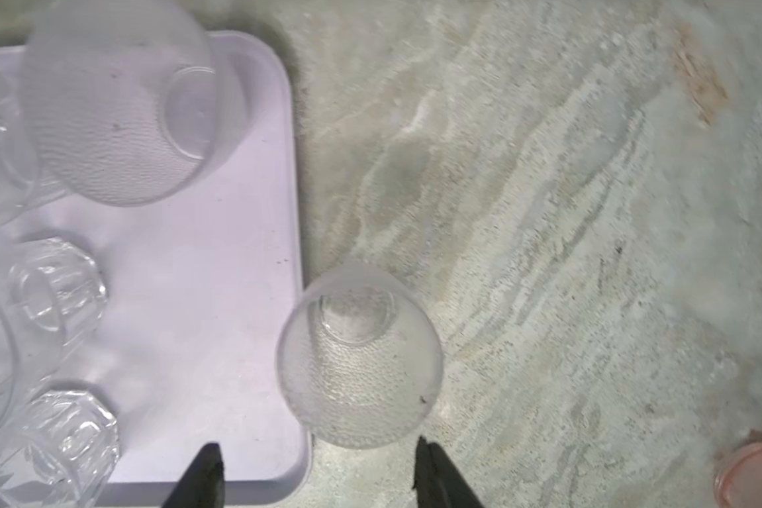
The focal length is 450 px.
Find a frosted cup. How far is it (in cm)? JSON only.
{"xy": [118, 97], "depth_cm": 16.6}
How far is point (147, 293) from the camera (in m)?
0.277
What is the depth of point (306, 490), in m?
0.292
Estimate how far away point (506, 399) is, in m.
0.276
